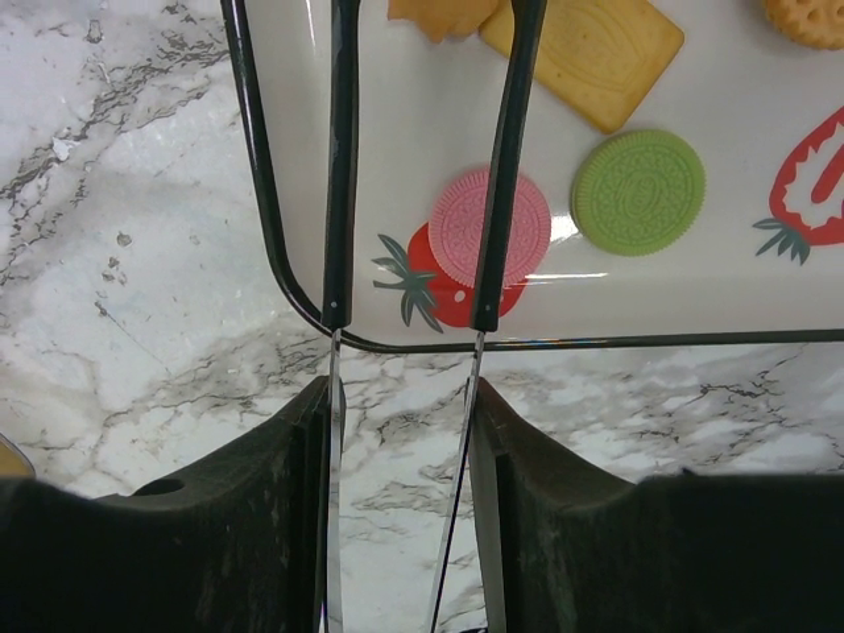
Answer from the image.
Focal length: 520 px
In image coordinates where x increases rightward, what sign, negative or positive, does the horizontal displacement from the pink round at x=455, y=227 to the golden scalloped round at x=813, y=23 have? positive
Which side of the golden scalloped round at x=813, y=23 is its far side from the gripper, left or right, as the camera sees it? right
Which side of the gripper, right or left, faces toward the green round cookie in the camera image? right
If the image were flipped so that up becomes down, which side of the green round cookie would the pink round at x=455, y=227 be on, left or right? left
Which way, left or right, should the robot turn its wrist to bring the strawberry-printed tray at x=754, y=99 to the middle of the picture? right
